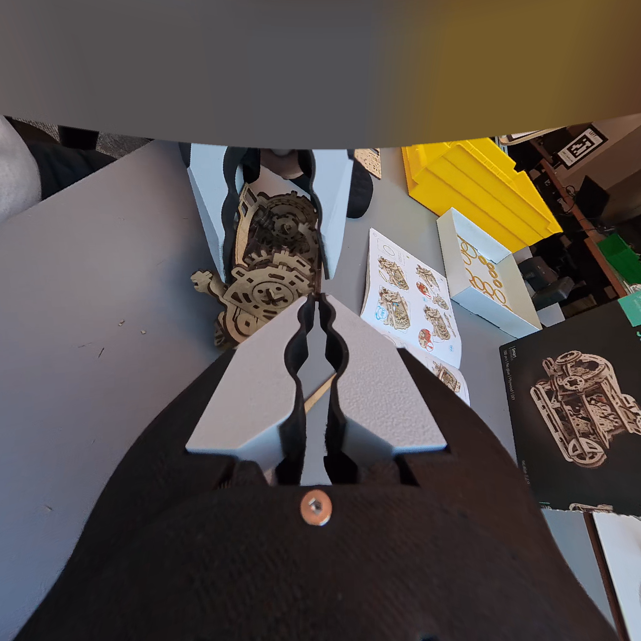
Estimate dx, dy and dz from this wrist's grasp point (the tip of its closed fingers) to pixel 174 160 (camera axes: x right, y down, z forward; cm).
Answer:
(-12.8, -13.0, 8.7)

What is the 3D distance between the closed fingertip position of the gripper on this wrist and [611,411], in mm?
299

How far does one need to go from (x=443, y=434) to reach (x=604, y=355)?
0.330 meters

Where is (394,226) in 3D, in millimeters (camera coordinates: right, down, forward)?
(108, -137, 393)

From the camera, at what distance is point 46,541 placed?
0.112m

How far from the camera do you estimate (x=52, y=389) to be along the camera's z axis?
0.437 ft

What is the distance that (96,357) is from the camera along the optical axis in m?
0.148

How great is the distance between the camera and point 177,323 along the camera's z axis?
178 mm

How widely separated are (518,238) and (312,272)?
0.543 m

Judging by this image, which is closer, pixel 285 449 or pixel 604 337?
pixel 285 449

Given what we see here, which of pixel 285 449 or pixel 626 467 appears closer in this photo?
pixel 285 449

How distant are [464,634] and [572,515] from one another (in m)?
0.409

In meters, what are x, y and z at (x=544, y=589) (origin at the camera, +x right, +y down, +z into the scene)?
(0.034, 0.041, 0.041)

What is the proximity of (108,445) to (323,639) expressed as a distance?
145mm

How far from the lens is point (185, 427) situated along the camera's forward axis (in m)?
0.069

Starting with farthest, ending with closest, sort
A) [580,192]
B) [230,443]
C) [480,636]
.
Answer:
[580,192]
[230,443]
[480,636]

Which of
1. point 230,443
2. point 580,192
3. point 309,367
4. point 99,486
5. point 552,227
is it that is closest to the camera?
point 230,443

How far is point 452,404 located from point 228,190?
0.479ft

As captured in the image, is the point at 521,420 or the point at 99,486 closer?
the point at 99,486

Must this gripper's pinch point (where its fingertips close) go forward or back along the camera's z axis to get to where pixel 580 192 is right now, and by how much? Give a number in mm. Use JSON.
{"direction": "forward", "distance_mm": 1822}

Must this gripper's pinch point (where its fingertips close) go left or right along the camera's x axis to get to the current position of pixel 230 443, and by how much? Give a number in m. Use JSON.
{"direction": "left", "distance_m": 0.020}

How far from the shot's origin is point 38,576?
107mm

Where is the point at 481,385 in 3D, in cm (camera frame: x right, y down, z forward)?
(19.3, 7.8, 32.2)

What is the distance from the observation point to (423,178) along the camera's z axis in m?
0.438

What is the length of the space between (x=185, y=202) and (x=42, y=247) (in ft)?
0.329

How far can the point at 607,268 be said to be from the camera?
1.569m

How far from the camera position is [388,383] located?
81 millimetres
